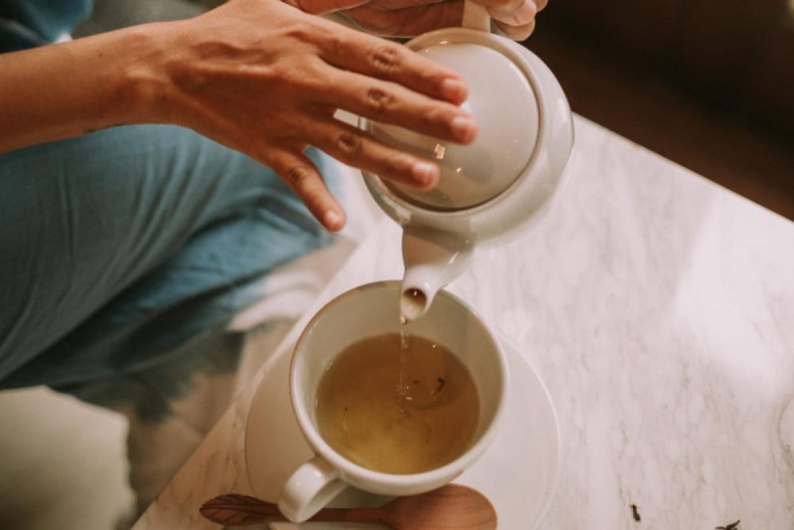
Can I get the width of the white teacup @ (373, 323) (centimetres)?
About 9.7 cm across.
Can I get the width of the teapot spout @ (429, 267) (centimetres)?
About 2.5 cm across.
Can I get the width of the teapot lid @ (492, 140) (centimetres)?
About 6.9 cm across.
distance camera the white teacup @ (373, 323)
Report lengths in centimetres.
The white teacup @ (373, 323) sits about 53.3 cm away.
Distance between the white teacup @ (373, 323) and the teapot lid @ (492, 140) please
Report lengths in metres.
Roughly 0.125 m in a straight line.
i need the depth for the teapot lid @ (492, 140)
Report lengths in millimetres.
Somewhere near 451 mm.
